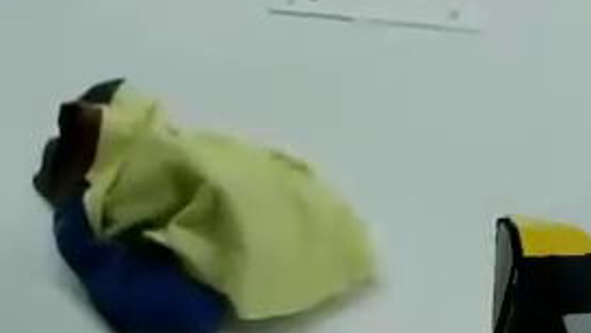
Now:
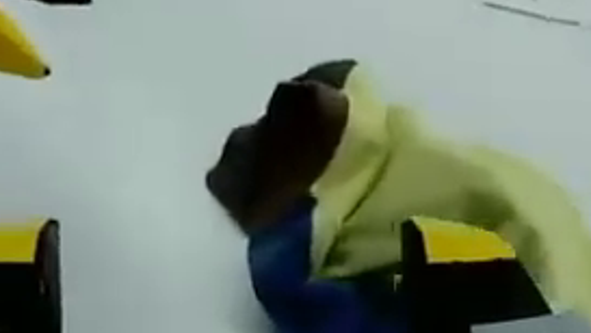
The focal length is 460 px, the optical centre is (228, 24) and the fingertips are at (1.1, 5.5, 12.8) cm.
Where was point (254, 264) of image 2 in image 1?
[57, 234]
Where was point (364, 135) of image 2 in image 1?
[122, 132]
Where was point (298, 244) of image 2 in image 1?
[79, 215]
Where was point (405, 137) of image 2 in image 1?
[143, 131]
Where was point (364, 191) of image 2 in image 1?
[117, 173]
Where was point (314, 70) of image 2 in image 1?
[93, 89]
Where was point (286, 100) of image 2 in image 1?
[65, 116]
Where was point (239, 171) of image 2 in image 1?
[48, 172]
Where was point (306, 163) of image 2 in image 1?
[77, 158]
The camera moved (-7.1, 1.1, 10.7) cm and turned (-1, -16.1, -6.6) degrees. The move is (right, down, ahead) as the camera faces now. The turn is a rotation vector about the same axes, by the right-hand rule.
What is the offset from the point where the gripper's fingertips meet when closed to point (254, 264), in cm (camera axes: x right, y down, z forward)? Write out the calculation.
Match in image 1: (57, 234)
Lens distortion: too large to triangulate
Depth ≈ 22.4 cm
Right of the camera ≈ 1.4 cm
Down from the camera ≈ 13.0 cm
From the fingertips = (right, down, depth) - fingertips = (1.4, 13.0, 22.4) - (1.1, 5.5, 12.8) = (0.3, 7.5, 9.6) cm
Between the fingers? no
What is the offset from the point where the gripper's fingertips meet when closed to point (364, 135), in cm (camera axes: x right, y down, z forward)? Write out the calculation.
Match in image 1: (122, 132)
Lens distortion: too large to triangulate
Depth ≈ 23.7 cm
Right of the camera ≈ 7.4 cm
Down from the camera ≈ 6.0 cm
From the fingertips = (right, down, depth) - fingertips = (7.4, 6.0, 23.7) - (1.1, 5.5, 12.8) = (6.3, 0.5, 10.9) cm
Between the fingers? no
